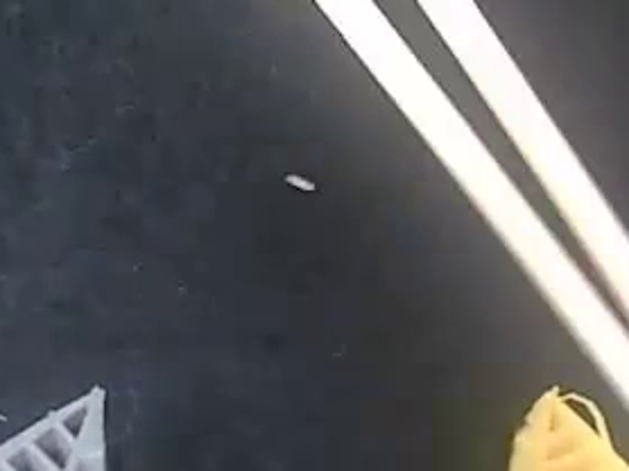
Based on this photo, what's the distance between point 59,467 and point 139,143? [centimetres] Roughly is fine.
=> 5 cm.
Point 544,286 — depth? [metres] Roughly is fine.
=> 0.16 m.
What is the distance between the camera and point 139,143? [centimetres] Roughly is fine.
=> 15 cm.
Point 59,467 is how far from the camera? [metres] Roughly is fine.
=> 0.12 m.
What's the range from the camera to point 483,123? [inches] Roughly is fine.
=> 6 in.
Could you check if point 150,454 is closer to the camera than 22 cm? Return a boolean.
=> True
